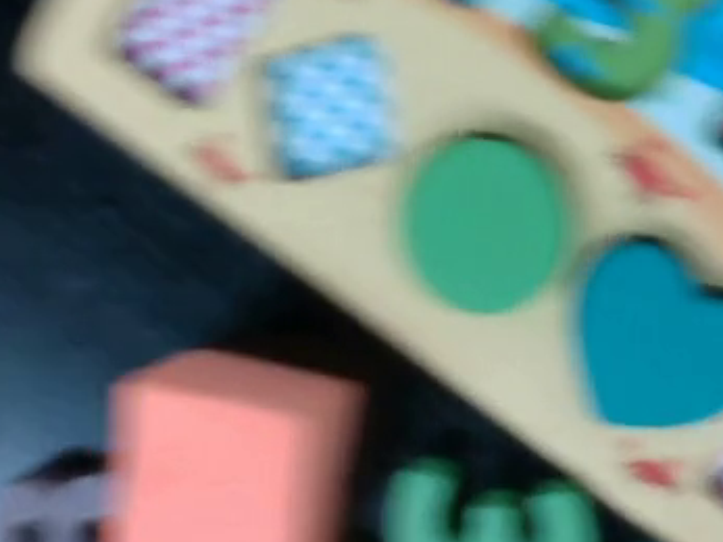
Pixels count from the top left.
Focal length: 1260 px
Suppose a light puff of air blows the teal heart slightly toward the camera's left. Do the teal heart and the green circle end up closer together or further apart?
closer together
Cropping steadily from the right border, which object starts losing pixels first: the green circle or the teal heart?
the teal heart
